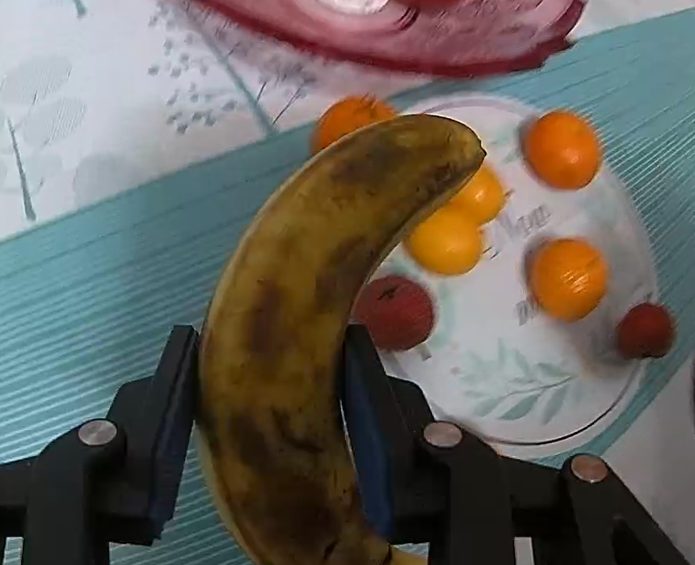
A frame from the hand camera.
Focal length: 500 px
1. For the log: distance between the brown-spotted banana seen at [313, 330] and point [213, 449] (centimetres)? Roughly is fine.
about 3 cm
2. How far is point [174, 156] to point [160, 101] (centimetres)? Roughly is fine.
about 4 cm
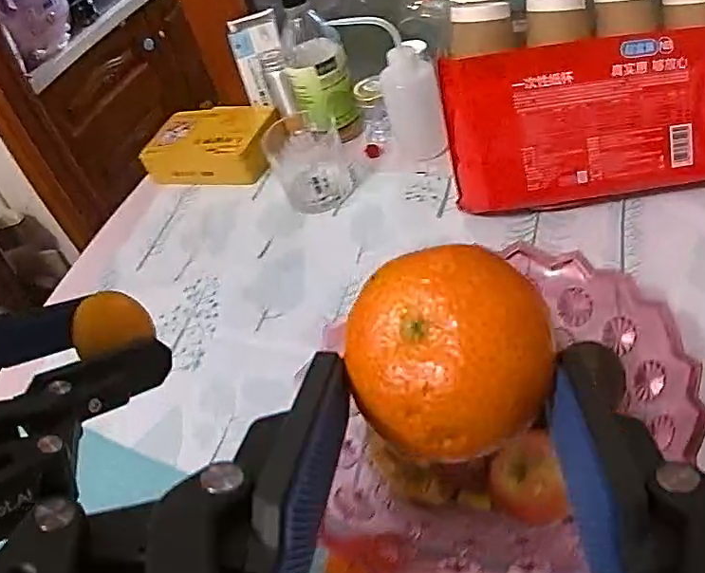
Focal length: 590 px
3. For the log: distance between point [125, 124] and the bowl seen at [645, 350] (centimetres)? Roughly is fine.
about 159 cm
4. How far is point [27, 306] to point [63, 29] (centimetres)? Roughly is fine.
about 78 cm
